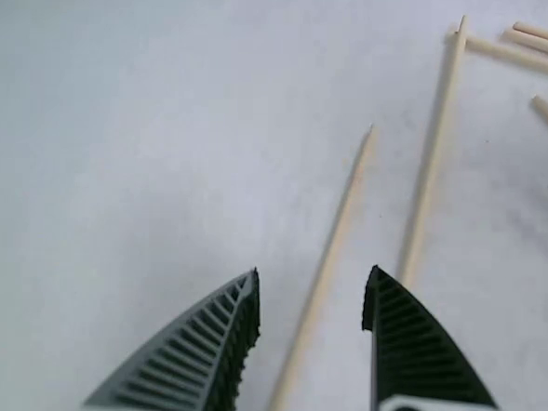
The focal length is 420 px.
Operator: The spot at (505,296) vs the loose chopstick seen at (334,232): is the first one nearer the camera?
A: Yes B: No
Robot: A
Operator: distance from the spot at (173,62) to the loose chopstick seen at (334,232)?
A: 15.5 inches B: 7.2 inches
Robot: B
Operator: Tell me: the spot at (369,293) or the spot at (453,397), which is nearer the camera?
A: the spot at (453,397) B: the spot at (369,293)
Robot: A
Operator: the spot at (407,114) or the spot at (519,249) nearer to camera
A: the spot at (407,114) B: the spot at (519,249)
Robot: B
Operator: Quick check: how far is the spot at (505,296) from the spot at (453,397)?
A: 1.9 inches B: 4.4 inches C: 2.9 inches
Robot: B
Operator: Which would the camera see as farther away: the spot at (444,32) or the spot at (173,62)?
A: the spot at (444,32) B: the spot at (173,62)
Robot: B
